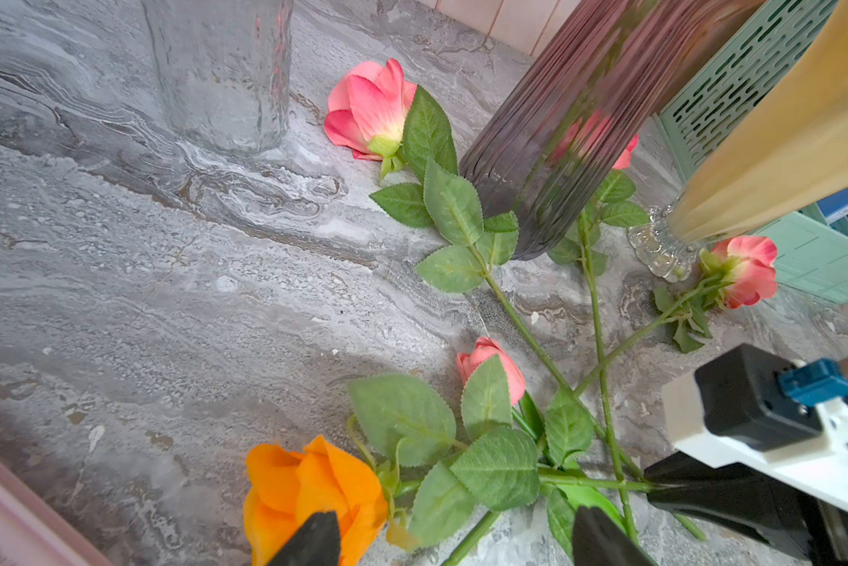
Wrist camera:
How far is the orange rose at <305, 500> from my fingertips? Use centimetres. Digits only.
7
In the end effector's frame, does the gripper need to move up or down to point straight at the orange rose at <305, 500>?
down
